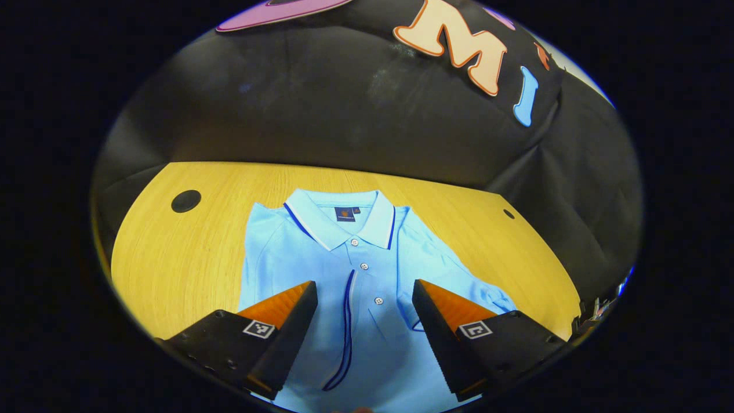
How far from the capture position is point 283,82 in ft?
0.65

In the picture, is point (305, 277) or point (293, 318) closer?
point (293, 318)

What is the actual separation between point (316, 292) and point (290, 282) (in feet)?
0.09

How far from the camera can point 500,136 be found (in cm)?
39.0

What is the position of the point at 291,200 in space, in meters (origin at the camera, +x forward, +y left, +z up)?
(0.220, 0.094, 0.008)

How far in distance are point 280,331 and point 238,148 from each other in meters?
0.32

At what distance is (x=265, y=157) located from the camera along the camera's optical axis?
0.28 metres

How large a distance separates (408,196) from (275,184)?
0.23 meters

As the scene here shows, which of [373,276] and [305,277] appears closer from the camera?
[305,277]

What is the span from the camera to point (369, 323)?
0.14 meters

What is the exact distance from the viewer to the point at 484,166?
463 millimetres

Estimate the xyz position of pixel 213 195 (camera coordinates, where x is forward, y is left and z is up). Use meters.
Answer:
(0.188, 0.209, 0.018)

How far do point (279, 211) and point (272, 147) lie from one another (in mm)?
151

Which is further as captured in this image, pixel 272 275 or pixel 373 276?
pixel 373 276

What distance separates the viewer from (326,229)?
20.5cm

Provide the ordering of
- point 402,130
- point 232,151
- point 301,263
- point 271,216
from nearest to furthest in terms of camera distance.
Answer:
point 301,263 → point 271,216 → point 232,151 → point 402,130

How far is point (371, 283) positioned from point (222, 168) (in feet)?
1.00

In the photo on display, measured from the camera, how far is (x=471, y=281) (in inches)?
7.79

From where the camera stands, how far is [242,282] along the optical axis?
125mm

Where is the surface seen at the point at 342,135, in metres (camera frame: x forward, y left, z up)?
(0.300, 0.043, 0.141)

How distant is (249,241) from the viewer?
162 mm

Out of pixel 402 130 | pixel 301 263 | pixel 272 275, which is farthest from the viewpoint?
pixel 402 130

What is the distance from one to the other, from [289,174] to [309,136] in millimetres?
82
